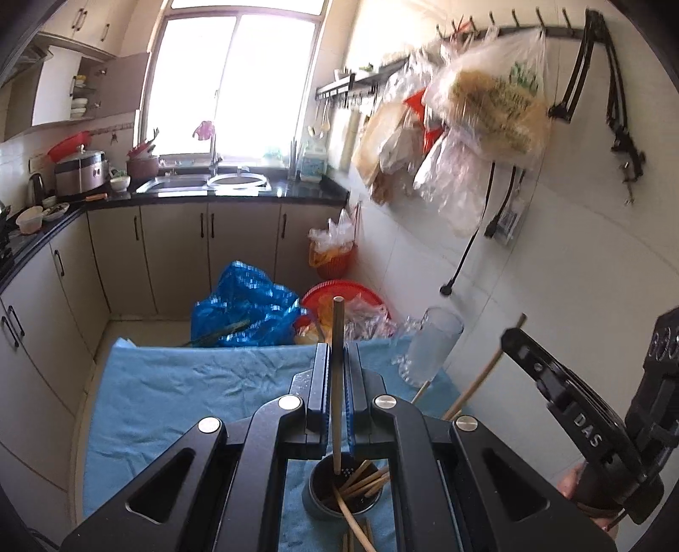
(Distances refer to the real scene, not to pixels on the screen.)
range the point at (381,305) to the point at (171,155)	165.0 cm.
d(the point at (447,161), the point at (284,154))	137.5 cm.
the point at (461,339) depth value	63.8 cm.
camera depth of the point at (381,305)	91.7 cm.
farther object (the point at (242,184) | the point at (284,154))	The point at (284,154).
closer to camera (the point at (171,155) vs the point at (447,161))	The point at (447,161).
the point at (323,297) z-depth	92.2 cm.
